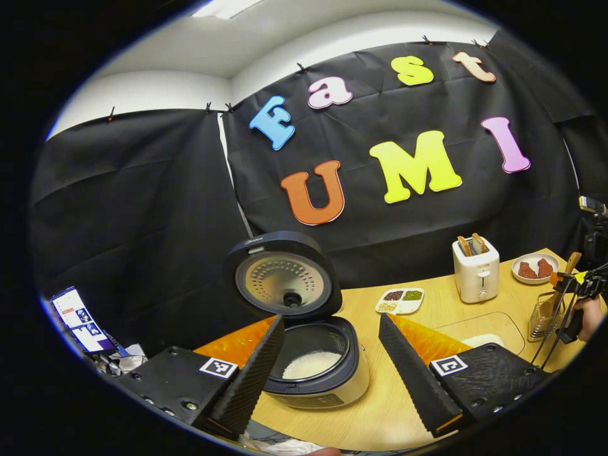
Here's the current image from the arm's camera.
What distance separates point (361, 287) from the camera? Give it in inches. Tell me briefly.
The distance between the lens and point (361, 287) is 33.4 in.

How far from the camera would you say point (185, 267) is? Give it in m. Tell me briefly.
In this image, the depth of point (185, 267) is roughly 0.824 m.

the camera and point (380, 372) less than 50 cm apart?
yes

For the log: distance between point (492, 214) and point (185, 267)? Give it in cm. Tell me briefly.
Taking depth into account, point (492, 214) and point (185, 267) are 136.3 cm apart.

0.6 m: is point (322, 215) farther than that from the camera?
yes

